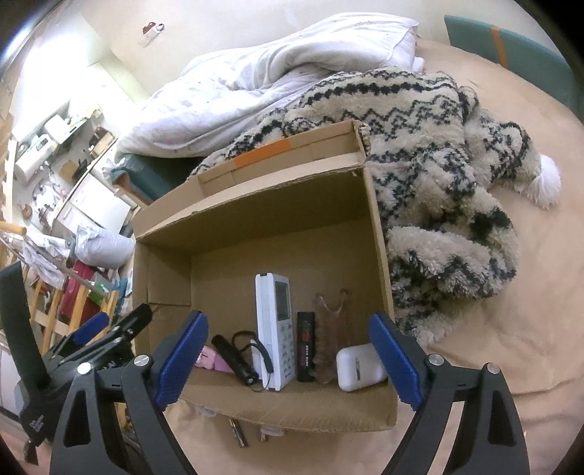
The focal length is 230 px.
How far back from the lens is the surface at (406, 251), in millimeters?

184 millimeters

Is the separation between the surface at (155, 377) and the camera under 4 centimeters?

No

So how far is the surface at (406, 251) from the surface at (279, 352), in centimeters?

15.4 centimeters

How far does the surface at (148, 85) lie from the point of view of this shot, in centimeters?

220.2 centimeters

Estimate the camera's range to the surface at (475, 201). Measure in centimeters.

15.2 centimeters

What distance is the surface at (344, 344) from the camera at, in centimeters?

21.6 centimeters

